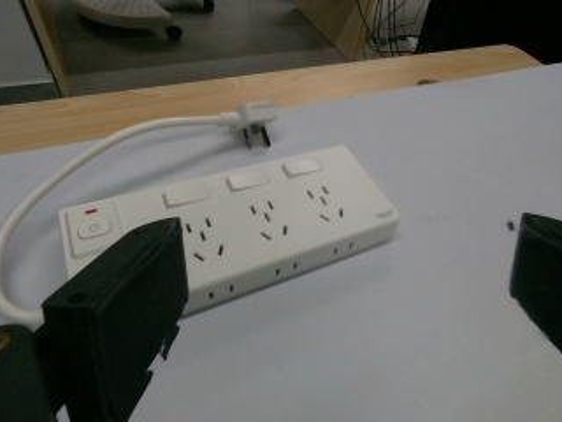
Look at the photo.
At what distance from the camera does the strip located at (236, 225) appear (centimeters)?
25 centimeters
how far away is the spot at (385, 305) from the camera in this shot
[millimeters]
252 millimeters
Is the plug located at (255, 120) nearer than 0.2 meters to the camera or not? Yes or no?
no
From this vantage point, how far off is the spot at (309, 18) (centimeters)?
206 centimeters
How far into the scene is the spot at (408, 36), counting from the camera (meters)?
1.70 meters
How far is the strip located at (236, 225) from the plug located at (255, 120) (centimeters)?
11 centimeters
